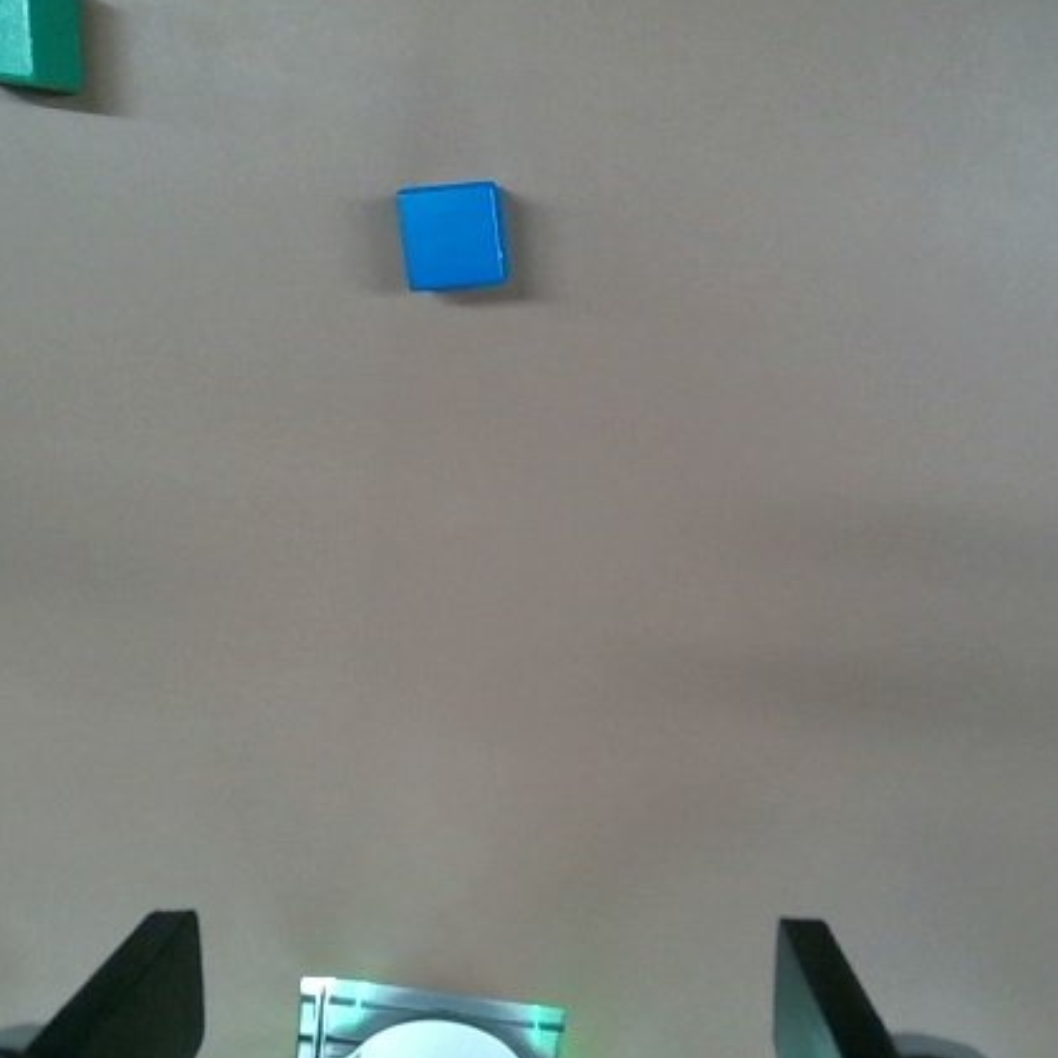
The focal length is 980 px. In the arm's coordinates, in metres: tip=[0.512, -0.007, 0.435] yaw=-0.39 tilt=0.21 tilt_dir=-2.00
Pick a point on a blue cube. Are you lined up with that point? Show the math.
Blue cube: at (453, 251)
Going straight down, the gripper lands at: (542, 447)
Offset right in the image ≈ -0.042 m
Offset up in the image ≈ 0.112 m
Image right, in the arm's axes = (cos(yaw), sin(yaw)) = (cos(-0.39), sin(-0.39)) = (0.925, -0.380)
Image up, in the arm's axes = (-sin(yaw), cos(yaw)) = (0.380, 0.925)
Move = offset right × image right + offset up × image up = -0.042 × (0.925, -0.380) + 0.112 × (0.380, 0.925) = (0.004, 0.120) m
Goal = tip + move = (0.512, -0.007) + (0.004, 0.120) = (0.516, 0.113) m
Distance to move = √(0.004² + 0.120²) = 0.120 m
Lined up (within 0.02 m)? 0.120 ≥ 0.02, so no
